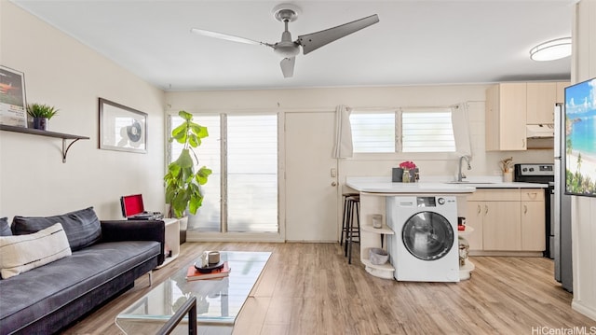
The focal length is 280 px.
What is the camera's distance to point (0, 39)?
2170mm

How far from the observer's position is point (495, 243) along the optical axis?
3.72 meters

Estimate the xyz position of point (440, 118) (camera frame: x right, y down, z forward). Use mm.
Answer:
(2234, -762, 4375)

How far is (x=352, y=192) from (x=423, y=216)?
1.61 meters

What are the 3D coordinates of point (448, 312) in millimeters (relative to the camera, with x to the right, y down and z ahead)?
(1240, 1190, 2293)

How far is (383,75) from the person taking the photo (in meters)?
3.97

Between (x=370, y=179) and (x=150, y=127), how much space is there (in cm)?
351

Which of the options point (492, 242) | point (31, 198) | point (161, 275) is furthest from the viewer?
point (492, 242)

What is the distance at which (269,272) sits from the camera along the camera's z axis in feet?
10.4

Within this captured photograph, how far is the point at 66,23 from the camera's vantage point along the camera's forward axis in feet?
8.48

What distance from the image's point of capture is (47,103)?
256 centimetres

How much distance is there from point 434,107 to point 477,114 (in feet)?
2.13

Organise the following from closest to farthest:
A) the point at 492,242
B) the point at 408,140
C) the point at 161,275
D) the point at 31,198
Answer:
1. the point at 31,198
2. the point at 161,275
3. the point at 492,242
4. the point at 408,140

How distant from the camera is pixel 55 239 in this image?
7.05 ft

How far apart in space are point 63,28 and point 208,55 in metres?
1.33

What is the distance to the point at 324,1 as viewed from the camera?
2.24 metres

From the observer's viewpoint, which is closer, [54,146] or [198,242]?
[54,146]

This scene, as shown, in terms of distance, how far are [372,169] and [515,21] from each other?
245 centimetres

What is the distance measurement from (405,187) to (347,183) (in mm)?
1290

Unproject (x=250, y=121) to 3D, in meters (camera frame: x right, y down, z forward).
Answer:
(-0.79, -0.76, 4.61)

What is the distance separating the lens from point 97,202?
10.5 feet

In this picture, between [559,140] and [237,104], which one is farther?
[237,104]
